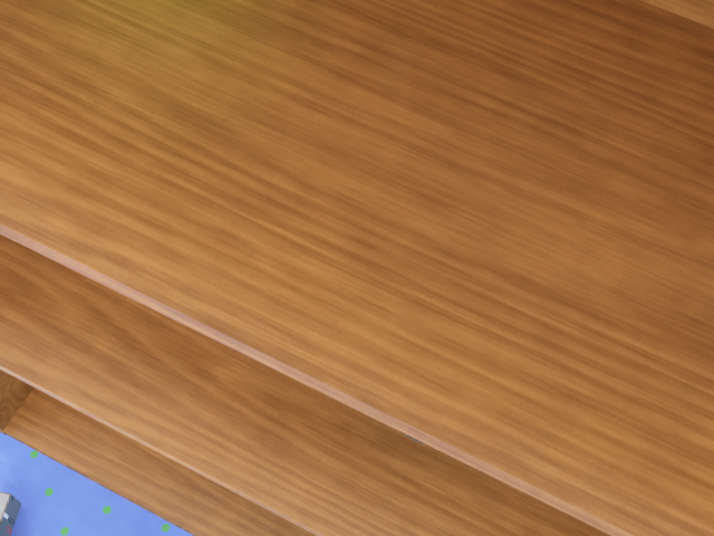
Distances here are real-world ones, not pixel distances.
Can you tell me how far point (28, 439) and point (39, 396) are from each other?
0.034 metres

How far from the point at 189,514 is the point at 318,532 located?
0.227m

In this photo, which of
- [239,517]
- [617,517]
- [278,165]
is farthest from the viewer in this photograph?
[239,517]

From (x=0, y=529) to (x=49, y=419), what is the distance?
8.9cm

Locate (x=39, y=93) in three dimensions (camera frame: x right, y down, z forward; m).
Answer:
(-0.118, -0.065, 0.332)

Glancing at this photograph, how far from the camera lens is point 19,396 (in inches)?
26.69

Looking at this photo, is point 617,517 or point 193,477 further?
point 193,477

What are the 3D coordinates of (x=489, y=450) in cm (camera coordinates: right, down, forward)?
(4.1, 5.6, 27.5)

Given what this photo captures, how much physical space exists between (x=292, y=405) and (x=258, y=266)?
202 millimetres

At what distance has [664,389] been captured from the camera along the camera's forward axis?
289mm

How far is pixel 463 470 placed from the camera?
0.477 meters

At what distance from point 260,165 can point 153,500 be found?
16.18 inches

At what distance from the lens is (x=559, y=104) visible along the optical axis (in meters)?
0.344

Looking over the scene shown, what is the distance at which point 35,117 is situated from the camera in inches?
12.87

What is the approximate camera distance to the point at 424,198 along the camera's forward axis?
320mm

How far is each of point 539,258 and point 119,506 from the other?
0.463 metres

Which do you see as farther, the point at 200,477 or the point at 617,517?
the point at 200,477

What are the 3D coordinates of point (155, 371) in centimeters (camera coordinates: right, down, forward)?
(-11.1, 5.7, 49.4)

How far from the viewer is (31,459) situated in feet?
2.220

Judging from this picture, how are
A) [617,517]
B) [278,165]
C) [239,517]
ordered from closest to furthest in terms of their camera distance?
[617,517] → [278,165] → [239,517]

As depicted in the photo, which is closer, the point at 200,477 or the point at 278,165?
the point at 278,165

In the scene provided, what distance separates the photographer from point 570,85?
34.9cm

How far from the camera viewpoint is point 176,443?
0.475 metres
